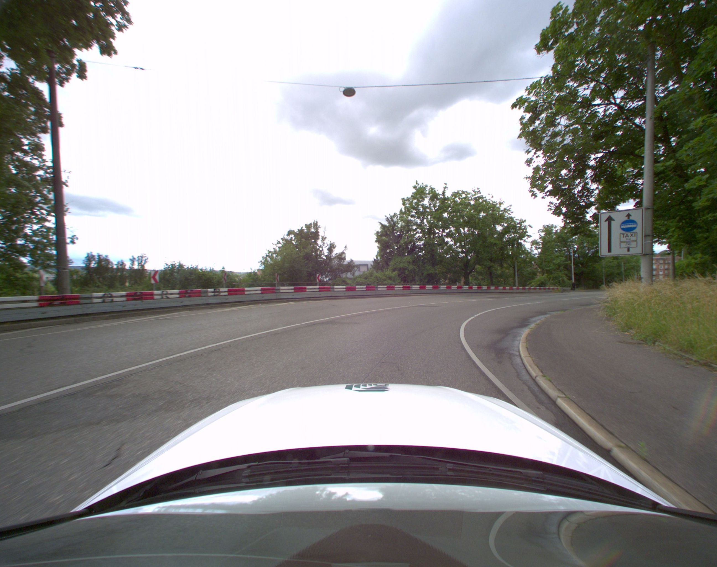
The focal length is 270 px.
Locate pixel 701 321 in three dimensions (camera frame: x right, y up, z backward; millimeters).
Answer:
(5600, -645, -4451)

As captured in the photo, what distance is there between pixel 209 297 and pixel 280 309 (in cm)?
353

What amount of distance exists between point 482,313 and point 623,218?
24.1ft

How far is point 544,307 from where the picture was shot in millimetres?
15707

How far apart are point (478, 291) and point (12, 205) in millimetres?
32650

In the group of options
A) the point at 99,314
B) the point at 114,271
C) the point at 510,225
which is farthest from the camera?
the point at 510,225

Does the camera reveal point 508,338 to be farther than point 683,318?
Yes

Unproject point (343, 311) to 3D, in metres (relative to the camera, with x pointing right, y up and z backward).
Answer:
(-0.96, -1.35, -12.59)

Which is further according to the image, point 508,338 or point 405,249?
point 405,249

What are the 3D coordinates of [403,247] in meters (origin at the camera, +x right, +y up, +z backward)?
(4.35, 3.68, -29.05)

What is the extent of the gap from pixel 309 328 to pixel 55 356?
5.31 m

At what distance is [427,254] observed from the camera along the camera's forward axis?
32929mm

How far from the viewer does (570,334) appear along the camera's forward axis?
731 centimetres

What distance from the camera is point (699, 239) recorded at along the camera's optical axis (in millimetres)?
17299

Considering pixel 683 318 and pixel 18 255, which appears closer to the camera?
pixel 683 318

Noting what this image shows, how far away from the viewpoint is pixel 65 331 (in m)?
7.22

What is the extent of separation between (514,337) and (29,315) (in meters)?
14.3

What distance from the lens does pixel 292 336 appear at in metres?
7.29

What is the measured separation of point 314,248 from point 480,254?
22.7 metres

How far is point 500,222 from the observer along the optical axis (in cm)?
3443

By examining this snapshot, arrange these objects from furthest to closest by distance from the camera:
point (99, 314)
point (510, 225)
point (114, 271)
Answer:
point (510, 225)
point (114, 271)
point (99, 314)

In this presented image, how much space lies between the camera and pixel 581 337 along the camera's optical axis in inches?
271

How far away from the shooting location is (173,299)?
1158 centimetres
